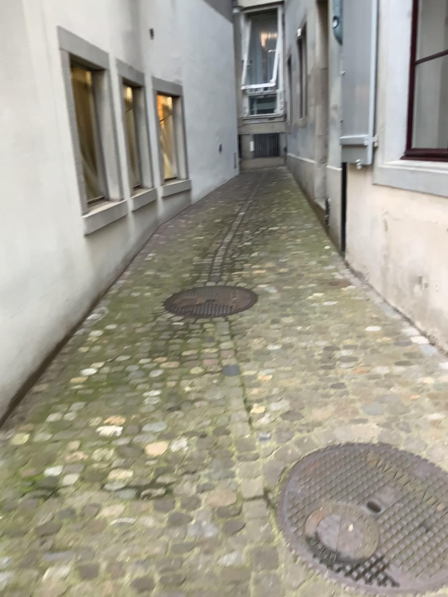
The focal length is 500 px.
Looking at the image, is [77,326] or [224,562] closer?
[224,562]

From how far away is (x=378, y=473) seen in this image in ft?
6.70

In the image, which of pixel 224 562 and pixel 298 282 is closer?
pixel 224 562

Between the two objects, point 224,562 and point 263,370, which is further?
point 263,370

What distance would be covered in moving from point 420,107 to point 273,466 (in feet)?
8.94

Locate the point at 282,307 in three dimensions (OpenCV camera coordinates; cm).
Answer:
(44, 12, 368)

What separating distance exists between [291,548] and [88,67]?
12.4 feet

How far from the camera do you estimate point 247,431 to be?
235 centimetres

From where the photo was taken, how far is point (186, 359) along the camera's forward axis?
306 centimetres

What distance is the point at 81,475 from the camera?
216 centimetres

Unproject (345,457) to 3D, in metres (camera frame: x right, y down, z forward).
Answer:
(0.53, 0.71, 2.14)

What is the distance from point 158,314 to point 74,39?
207cm

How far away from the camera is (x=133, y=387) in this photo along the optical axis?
281 centimetres

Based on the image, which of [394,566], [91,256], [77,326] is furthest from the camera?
[91,256]

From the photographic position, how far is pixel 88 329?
140 inches

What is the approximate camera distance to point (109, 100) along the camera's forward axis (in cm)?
450

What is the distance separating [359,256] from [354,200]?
48cm

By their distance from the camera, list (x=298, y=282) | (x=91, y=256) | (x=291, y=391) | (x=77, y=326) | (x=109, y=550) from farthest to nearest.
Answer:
(x=298, y=282), (x=91, y=256), (x=77, y=326), (x=291, y=391), (x=109, y=550)

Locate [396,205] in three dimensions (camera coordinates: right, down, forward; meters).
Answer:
(1.17, -0.59, 3.36)

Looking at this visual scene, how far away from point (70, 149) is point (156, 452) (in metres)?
2.22

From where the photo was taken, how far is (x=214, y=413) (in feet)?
8.25

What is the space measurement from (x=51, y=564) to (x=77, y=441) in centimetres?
69

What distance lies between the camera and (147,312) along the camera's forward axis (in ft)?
12.4
